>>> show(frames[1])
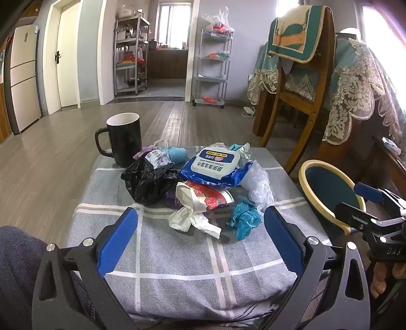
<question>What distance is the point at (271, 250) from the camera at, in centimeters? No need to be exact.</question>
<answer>Approx. 22 cm.</answer>
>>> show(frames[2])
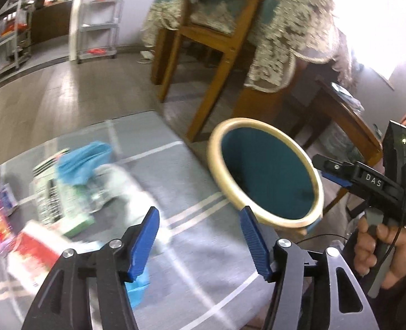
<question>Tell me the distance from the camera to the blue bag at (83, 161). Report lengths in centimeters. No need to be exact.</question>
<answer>Approx. 17 cm.</answer>
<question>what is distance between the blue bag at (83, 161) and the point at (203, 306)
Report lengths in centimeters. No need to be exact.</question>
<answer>Approx. 22 cm.</answer>
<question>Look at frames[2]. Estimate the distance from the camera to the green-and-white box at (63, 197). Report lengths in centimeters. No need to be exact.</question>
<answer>Approx. 15 cm.</answer>
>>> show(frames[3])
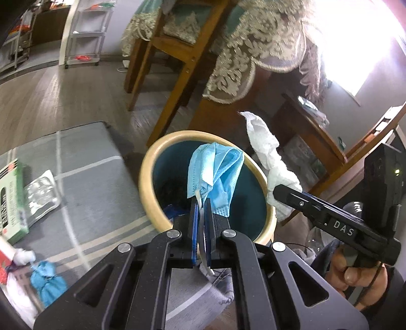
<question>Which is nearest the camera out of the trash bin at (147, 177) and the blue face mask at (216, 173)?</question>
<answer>The blue face mask.</answer>
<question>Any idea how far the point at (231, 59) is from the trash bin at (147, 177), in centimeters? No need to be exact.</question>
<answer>Approx. 32 cm.</answer>
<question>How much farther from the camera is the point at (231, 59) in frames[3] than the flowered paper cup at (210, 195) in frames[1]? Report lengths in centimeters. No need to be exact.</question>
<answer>5 cm.</answer>
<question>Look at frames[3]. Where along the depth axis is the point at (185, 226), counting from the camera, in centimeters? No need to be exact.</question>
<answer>Approx. 9 cm.</answer>
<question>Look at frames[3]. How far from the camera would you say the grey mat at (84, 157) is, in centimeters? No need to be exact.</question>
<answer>Approx. 21 cm.</answer>
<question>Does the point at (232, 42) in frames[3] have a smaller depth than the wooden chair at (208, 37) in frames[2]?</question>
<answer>Yep.</answer>
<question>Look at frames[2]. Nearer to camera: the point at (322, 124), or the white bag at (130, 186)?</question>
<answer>The white bag at (130, 186).</answer>
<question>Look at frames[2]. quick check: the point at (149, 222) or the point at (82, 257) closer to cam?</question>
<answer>The point at (82, 257).</answer>
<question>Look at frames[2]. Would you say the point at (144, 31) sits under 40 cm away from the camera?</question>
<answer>Nope.</answer>
